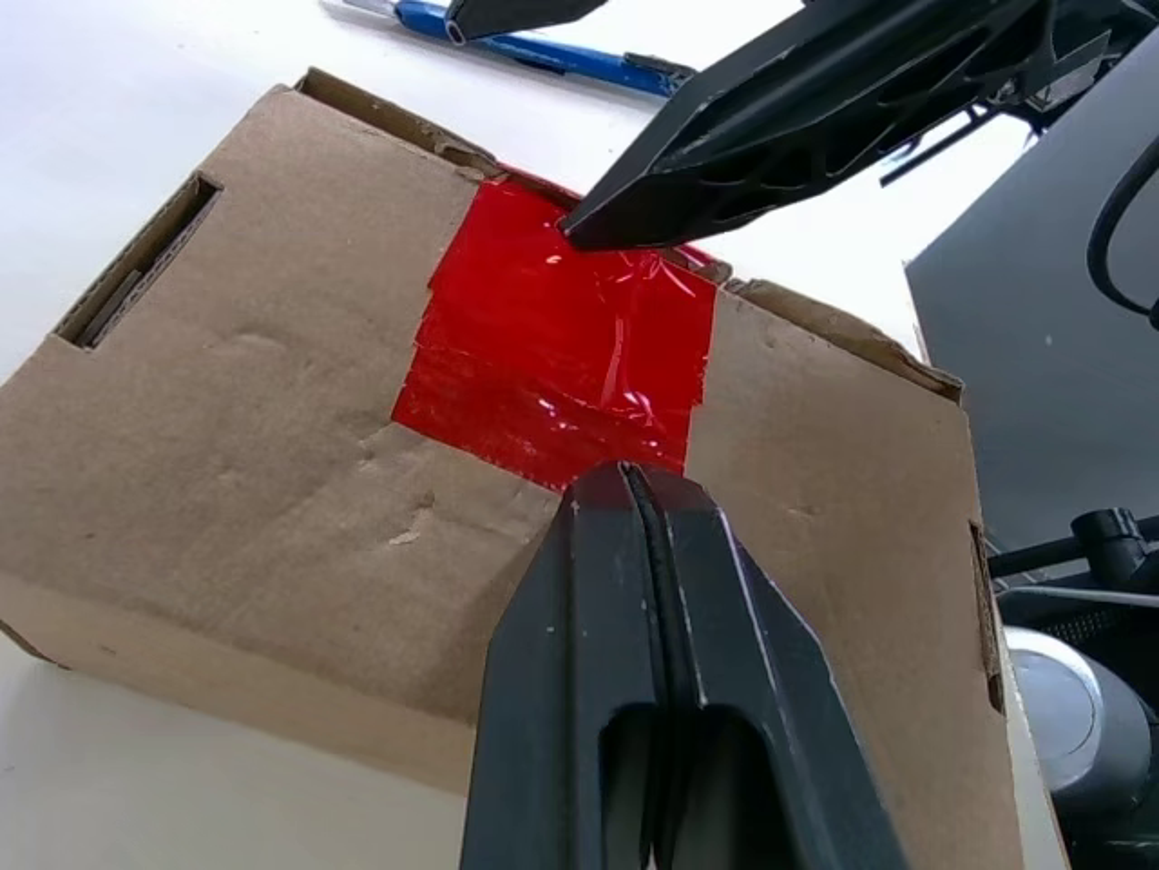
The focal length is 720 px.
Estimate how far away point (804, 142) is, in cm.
11.3
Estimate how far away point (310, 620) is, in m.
0.084
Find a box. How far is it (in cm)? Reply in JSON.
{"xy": [292, 443], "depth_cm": 9.3}
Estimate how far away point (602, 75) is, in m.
0.298
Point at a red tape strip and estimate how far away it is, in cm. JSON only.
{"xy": [562, 357], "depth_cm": 11.7}
